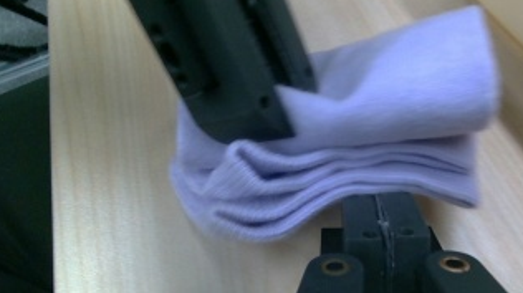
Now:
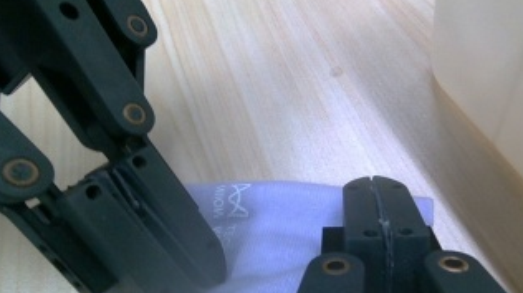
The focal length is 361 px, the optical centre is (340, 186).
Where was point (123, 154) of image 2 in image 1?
moved
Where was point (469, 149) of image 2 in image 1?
[501, 53]
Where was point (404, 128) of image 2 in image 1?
hidden
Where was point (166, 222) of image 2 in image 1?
moved
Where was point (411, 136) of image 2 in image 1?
hidden
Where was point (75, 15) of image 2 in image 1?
moved
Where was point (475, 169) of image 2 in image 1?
[507, 70]
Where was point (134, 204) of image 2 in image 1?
moved
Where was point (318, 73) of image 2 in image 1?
out of view
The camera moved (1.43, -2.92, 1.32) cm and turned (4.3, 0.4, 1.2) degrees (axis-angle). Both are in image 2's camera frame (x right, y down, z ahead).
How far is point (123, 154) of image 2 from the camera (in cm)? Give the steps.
Same point in image 1: it moved, so can't triangulate
Estimated depth ~ 8.5 cm
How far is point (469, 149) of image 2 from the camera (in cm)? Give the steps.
Same point in image 1: (501, 53)
Lens distortion: small
Corrected for the turn = (501, 53) rotated by (-4.3, -0.4, -1.2) degrees = (492, 80)
Disparity in y = 80 - 149 = -69 px
Pixels from centre = 80 - 186 = -106 px
Depth = (focal length * move down - pixels from centre * move ahead) / disparity = (361 * (-2.92) - (-106) * 1.32) / (-69) = (-1054.12 - (-139.92)) / (-69) = -914.2 / (-69) = 13.2 cm
